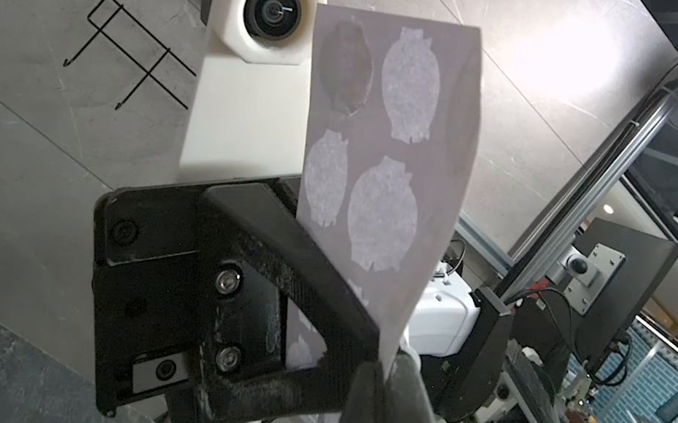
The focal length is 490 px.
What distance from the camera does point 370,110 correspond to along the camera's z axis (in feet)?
0.35

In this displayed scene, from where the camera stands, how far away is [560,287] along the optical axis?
0.86m

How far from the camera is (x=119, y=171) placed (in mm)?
707

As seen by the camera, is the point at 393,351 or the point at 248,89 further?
the point at 248,89

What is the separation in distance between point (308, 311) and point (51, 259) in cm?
72.1

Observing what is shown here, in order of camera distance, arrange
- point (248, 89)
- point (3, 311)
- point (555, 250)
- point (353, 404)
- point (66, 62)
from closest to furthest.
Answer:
point (353, 404), point (248, 89), point (66, 62), point (3, 311), point (555, 250)

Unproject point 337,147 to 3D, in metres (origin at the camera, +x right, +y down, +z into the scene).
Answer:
(0.000, -0.015, 0.118)

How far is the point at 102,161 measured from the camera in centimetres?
69.9

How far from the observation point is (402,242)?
102 millimetres

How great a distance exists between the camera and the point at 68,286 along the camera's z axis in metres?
0.75

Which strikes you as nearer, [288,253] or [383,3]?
[288,253]

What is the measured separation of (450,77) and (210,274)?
0.10 m

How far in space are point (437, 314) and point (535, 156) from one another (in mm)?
488

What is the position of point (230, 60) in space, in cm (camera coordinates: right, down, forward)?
(-3.5, -4.7, 15.8)

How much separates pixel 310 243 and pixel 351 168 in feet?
0.09

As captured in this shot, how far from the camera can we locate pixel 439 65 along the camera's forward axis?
8.6 centimetres

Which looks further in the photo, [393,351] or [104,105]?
[104,105]

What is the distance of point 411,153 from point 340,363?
47 millimetres

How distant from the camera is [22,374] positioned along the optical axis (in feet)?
2.15

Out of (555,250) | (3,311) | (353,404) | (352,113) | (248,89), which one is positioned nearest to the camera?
(353,404)

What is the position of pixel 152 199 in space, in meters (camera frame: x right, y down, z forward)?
(-0.056, -0.005, 0.158)

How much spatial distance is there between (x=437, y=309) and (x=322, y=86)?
0.30m

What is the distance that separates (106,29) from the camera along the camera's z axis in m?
0.65
